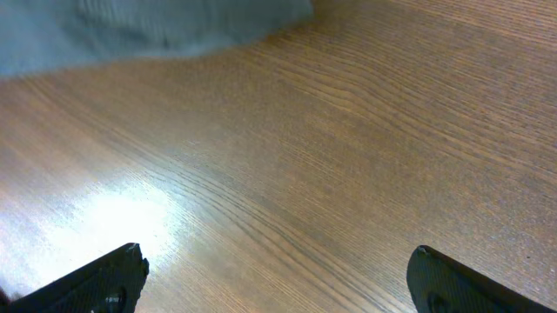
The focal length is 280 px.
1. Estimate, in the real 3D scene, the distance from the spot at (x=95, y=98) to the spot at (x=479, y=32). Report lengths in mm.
~456 mm
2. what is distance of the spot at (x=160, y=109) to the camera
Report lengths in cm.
~35.2 cm
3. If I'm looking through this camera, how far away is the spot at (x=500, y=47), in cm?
~23.0 cm
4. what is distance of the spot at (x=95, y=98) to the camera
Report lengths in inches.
~15.5 in
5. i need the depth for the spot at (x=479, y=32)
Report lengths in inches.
~9.3 in
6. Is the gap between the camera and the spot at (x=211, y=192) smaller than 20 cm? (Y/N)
N
